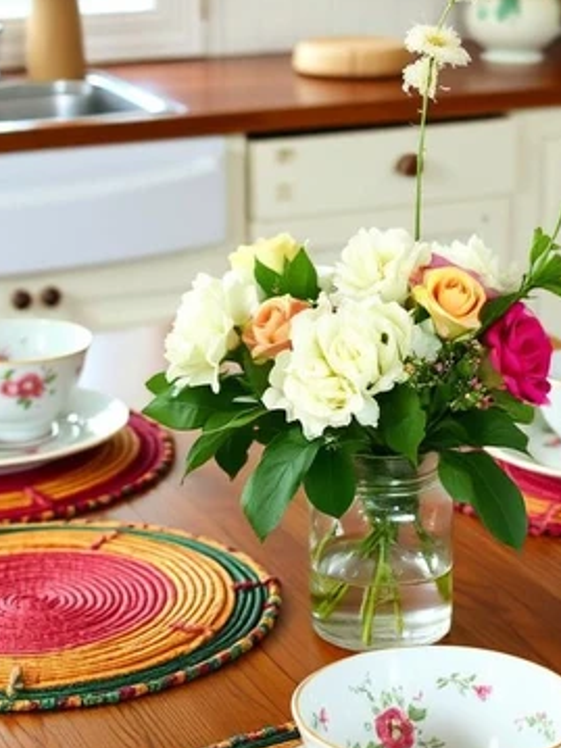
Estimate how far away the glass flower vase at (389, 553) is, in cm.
142.6
